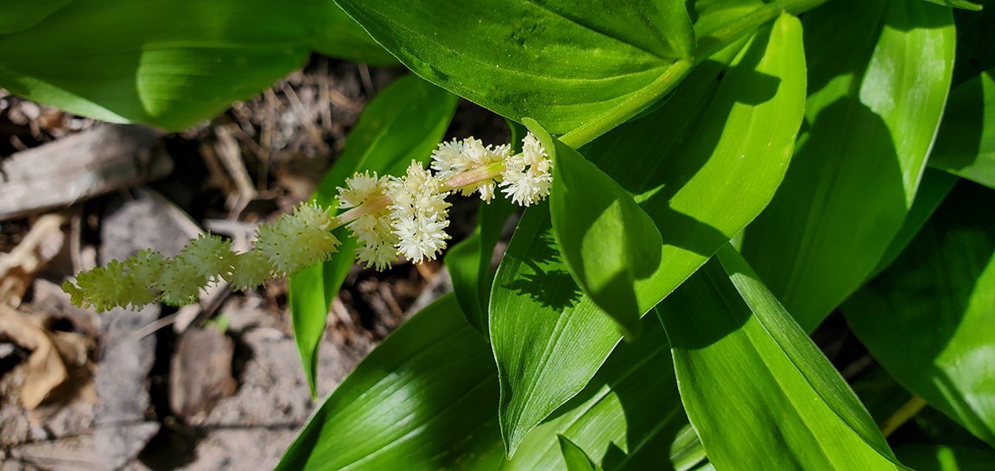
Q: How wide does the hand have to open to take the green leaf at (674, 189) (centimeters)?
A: 4.1
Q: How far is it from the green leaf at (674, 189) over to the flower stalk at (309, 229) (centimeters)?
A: 9.3
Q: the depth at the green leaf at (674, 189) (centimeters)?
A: 21.3
